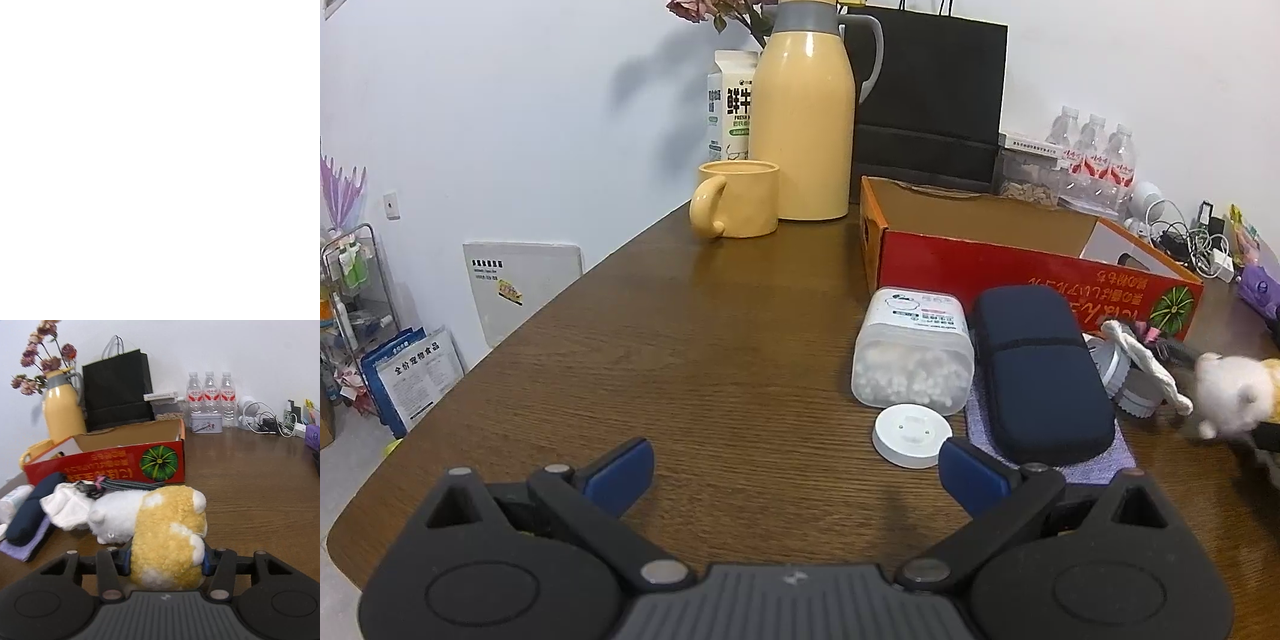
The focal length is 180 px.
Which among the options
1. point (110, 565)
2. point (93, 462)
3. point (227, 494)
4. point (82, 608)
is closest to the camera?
point (82, 608)

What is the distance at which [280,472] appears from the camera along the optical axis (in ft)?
0.97

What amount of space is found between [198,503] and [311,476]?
30.3cm

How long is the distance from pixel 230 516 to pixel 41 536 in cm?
24.2

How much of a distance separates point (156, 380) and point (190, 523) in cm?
70.2

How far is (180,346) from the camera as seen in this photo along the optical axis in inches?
22.98

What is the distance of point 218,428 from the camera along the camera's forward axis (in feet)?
1.92

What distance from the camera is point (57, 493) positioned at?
211 mm

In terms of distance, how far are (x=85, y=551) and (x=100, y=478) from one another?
95 mm

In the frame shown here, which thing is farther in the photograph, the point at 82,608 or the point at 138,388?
the point at 138,388

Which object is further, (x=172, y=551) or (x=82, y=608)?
(x=172, y=551)

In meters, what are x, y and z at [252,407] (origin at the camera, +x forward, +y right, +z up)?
(0.582, 0.339, 0.277)

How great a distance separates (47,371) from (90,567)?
0.72m

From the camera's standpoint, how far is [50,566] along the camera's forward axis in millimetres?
68

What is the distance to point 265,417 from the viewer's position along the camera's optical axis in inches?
24.30

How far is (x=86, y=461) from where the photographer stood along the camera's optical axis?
0.943ft

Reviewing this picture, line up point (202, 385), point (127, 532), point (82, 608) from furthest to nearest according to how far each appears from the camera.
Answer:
point (202, 385) → point (127, 532) → point (82, 608)

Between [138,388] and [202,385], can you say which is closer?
[138,388]

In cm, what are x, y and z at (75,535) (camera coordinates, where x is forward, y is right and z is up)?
(20.9, -10.8, -6.9)

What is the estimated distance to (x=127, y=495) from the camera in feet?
0.50

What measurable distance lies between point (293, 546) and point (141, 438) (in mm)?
438

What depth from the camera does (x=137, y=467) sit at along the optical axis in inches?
11.30

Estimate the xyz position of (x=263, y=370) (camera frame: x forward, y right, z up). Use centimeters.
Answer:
(55.8, 40.8, 46.1)
